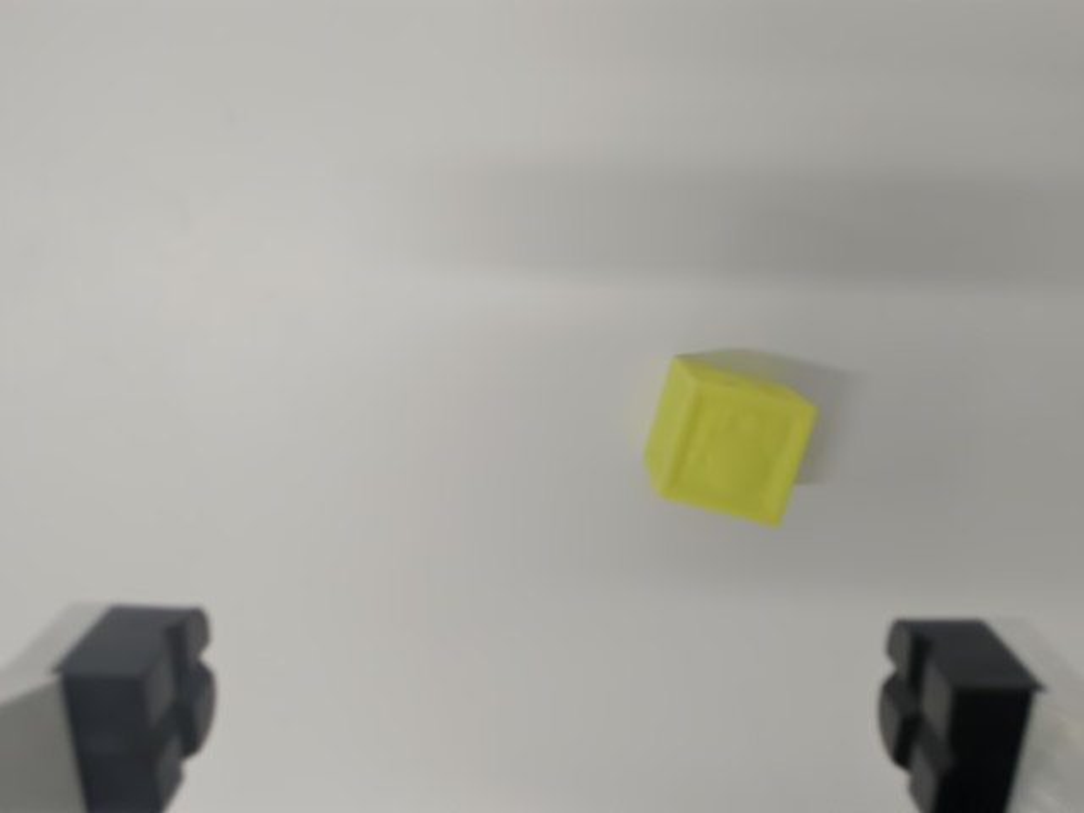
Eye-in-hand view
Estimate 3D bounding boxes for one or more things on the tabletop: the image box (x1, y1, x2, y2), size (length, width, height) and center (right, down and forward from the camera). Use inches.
yellow cube: [645, 357, 816, 525], [2.3, 2.3, 2.1], [3.2, 0.4, 15.2] in

